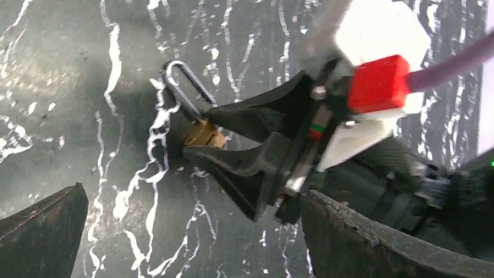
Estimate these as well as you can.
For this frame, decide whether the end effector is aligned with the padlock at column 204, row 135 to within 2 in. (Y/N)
N
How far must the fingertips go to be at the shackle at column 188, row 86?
16.4 cm
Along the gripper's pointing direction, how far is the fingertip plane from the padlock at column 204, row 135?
11.6 cm
